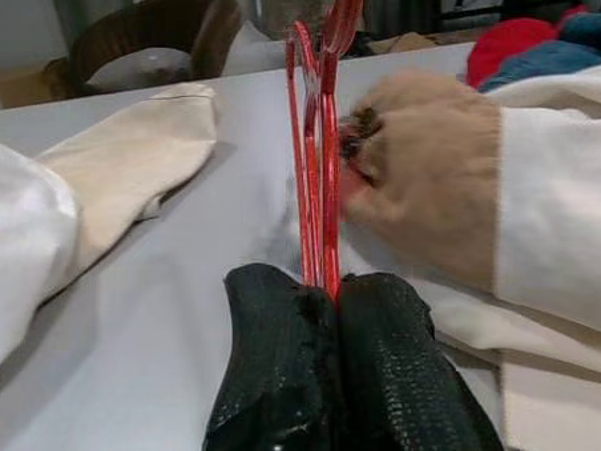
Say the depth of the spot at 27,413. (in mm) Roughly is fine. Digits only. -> 223
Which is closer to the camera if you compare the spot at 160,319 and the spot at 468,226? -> spot at 468,226
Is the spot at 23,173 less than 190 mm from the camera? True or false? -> false
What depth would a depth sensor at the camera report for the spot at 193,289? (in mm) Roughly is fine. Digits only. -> 293
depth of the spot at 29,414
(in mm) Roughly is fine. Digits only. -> 222
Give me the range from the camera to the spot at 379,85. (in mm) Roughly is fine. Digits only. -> 249
